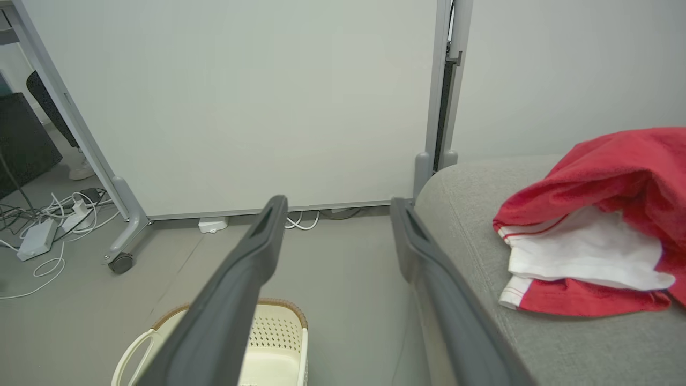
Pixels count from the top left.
(1) how far away is the spot at (353,181) from the spot at (275,56)
(Unit: meters) Round it.
Solution: 0.40
(2) If I'm looking through this camera, how far away is the spot at (381,40) (meters)? Round it.
Solution: 0.59
(3) depth check: the spot at (581,272) vs the spot at (74,38), which is farther
Solution: spot at (74,38)
(4) Which of the spot at (353,181) or the spot at (275,56) is the shorter distance from the camera?
Solution: spot at (275,56)
(5) Please report the distance between the lens and the spot at (258,150). (Unit: meters) Round it.
Solution: 0.75
(6) Range to the spot at (519,226) (meters)? Round it.
Solution: 0.29
(7) Between the spot at (74,38) and the spot at (519,226), what's the distance (meters)? Round it.
Solution: 0.99
(8) If you stretched a string from the spot at (581,272) straight to the spot at (381,40), how long would it be (meters)? Round it.
Solution: 0.57
